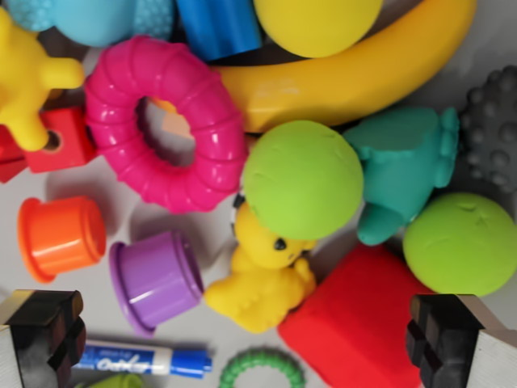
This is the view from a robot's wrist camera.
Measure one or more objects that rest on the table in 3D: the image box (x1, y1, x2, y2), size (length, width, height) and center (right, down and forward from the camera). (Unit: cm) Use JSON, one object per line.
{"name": "purple cup", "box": [109, 231, 204, 338], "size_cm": [5.2, 3.8, 5.6], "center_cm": [-5.6, 4.5, 24.6]}
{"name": "orange cup", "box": [18, 196, 106, 283], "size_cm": [4.5, 3.4, 4.8], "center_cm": [-11.0, 2.0, 24.3]}

